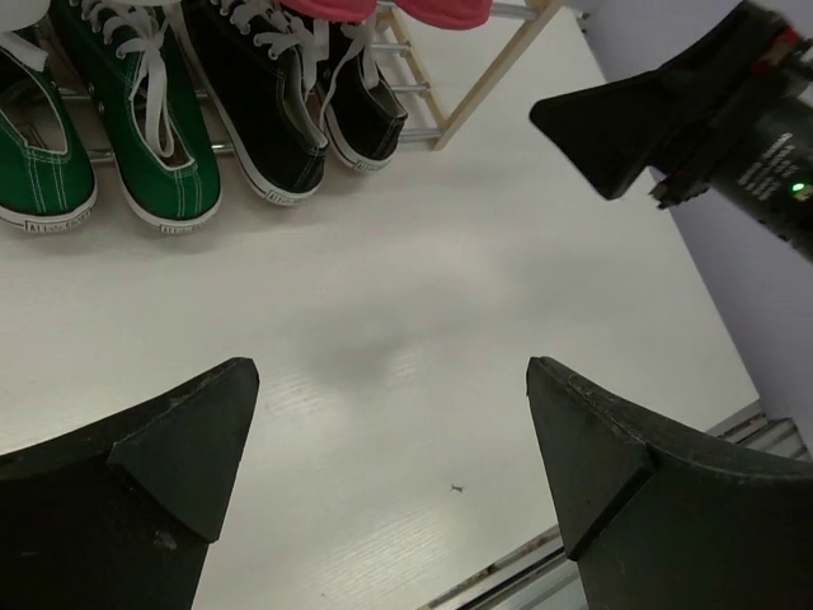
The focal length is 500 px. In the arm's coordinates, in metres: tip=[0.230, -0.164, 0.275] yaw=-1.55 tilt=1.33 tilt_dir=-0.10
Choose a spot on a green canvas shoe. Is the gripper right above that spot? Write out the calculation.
Green canvas shoe: pixel (122, 50)
Spot straight below the gripper: (245, 464)
Offset right in the picture ~ -0.129 m
Offset up in the picture ~ 0.245 m
Picture right, in the arm's axes = (cos(yaw), sin(yaw)) = (cos(-1.55), sin(-1.55)) = (0.021, -1.000)
Picture up, in the arm's axes = (-sin(yaw), cos(yaw)) = (1.000, 0.021)
Move = offset right * picture right + offset up * picture up = -0.129 * (0.021, -1.000) + 0.245 * (1.000, 0.021) = (0.242, 0.134) m
New position = tip + move = (0.230, -0.164) + (0.242, 0.134) = (0.472, -0.030) m
Distance to move = sqrt(0.242**2 + 0.134**2) = 0.277 m
Lined up (within 0.02 m)? 0.277 >= 0.02, so no
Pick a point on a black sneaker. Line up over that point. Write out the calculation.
Black sneaker: pixel (255, 57)
Spot straight below the gripper: (245, 464)
Offset right in the picture ~ -0.047 m (measured in the arm's xy plane; from this camera angle, the point appears right of the landing spot)
Offset up in the picture ~ 0.298 m
Picture right, in the arm's axes = (cos(yaw), sin(yaw)) = (cos(-1.55), sin(-1.55)) = (0.021, -1.000)
Picture up, in the arm's axes = (-sin(yaw), cos(yaw)) = (1.000, 0.021)
Move = offset right * picture right + offset up * picture up = -0.047 * (0.021, -1.000) + 0.298 * (1.000, 0.021) = (0.297, 0.053) m
New position = tip + move = (0.230, -0.164) + (0.297, 0.053) = (0.527, -0.111) m
Distance to move = sqrt(0.297**2 + 0.053**2) = 0.302 m
Lined up before the move (within 0.02 m)? 0.302 >= 0.02, so no
